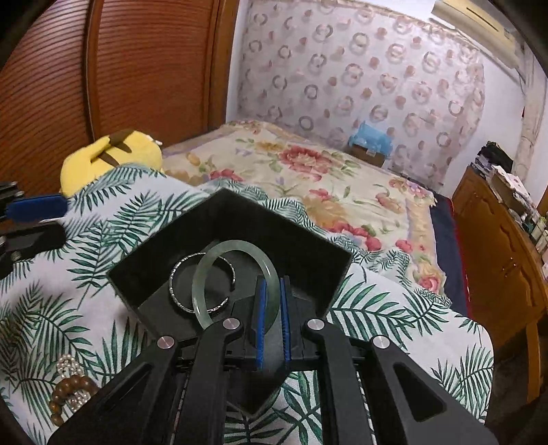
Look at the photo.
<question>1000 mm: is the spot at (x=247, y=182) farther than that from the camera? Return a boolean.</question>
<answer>False</answer>
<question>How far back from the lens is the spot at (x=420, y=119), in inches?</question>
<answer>Looks like 50.4 in.</answer>
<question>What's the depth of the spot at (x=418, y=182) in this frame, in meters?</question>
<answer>Around 1.588 m.</answer>
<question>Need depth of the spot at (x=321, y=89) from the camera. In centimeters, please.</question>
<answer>That's 152.5 cm.</answer>
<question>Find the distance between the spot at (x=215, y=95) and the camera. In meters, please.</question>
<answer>The depth is 1.152 m.</answer>
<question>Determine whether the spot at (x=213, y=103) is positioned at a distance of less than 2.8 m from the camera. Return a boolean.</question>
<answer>True</answer>
